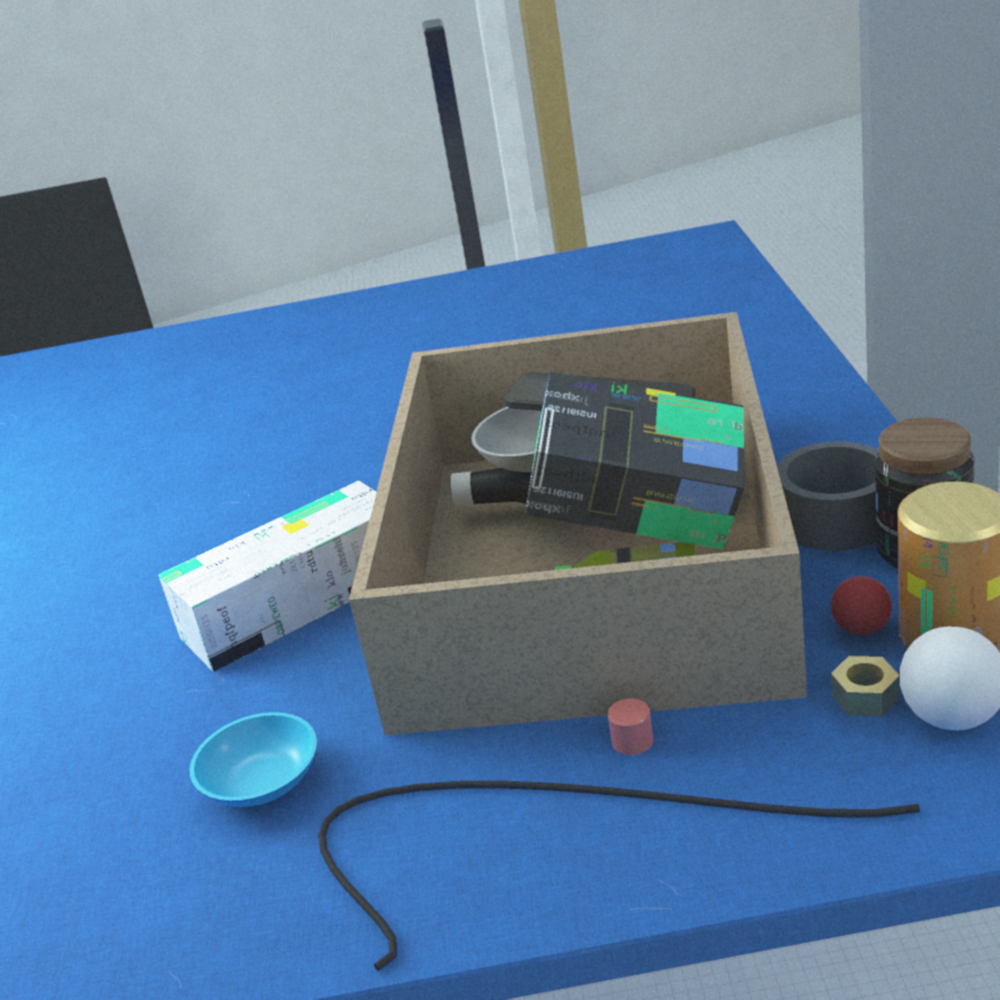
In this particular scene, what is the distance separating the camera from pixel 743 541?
3.593 ft

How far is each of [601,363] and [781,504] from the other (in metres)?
0.352

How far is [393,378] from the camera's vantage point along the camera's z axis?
1493 mm

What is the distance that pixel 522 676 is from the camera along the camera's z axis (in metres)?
0.925

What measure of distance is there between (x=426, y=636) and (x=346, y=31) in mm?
3571

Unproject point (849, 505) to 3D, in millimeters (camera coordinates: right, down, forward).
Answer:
(274, 4, 1046)

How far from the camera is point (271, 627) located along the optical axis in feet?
3.534

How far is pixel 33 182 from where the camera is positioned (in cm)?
392.4

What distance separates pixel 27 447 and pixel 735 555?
0.925m

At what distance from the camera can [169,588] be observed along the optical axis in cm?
106.4

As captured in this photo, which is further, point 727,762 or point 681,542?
point 681,542

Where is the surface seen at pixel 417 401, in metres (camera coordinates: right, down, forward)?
(-0.073, -0.088, 1.185)

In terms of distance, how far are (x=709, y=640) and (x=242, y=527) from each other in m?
0.527

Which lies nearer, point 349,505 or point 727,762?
point 727,762

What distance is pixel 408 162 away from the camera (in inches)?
171.63

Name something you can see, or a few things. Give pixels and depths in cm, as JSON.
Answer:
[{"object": "bowl", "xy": [254, 759], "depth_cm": 95.3}]

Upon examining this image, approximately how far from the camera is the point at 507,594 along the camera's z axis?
890 mm

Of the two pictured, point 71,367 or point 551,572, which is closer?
point 551,572
